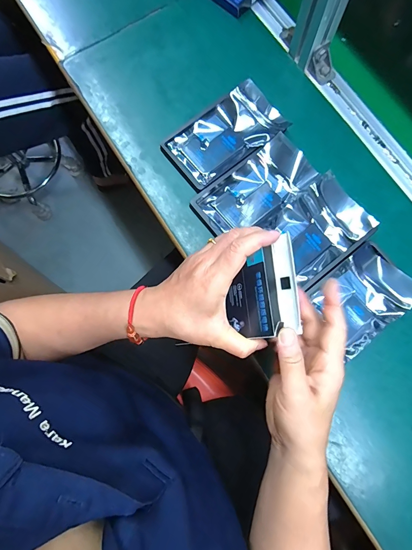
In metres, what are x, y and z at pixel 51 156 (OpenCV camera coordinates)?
(-0.597, -0.458, 1.172)

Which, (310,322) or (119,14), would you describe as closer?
(310,322)

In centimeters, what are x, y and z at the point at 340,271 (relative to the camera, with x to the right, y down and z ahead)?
(17.2, -0.4, 38.6)

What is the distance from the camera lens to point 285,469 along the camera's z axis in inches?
10.83

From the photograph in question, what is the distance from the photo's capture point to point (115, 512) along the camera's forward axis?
0.195 m

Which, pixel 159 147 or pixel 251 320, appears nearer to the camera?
pixel 251 320

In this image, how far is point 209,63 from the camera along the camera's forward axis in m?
0.458

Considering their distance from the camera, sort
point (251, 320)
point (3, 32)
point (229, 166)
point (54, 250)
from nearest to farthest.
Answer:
point (251, 320)
point (229, 166)
point (3, 32)
point (54, 250)

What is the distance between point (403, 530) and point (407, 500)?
3.2 centimetres

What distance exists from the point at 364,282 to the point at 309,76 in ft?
1.040

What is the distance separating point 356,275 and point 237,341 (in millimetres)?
198

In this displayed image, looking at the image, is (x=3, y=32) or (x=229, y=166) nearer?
(x=229, y=166)

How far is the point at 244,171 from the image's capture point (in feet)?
1.368

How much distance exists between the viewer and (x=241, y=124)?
430 mm

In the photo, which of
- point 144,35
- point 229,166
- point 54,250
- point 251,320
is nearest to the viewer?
point 251,320

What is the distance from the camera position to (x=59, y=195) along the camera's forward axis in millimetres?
1173

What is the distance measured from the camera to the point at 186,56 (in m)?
0.457

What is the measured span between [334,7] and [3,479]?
55.4 cm

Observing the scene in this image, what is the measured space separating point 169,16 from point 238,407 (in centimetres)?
63.2

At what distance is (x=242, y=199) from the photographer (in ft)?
1.351

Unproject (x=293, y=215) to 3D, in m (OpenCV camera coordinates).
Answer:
(0.116, -0.079, 0.400)

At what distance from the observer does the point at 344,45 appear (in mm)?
462

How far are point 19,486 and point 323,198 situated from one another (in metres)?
0.406
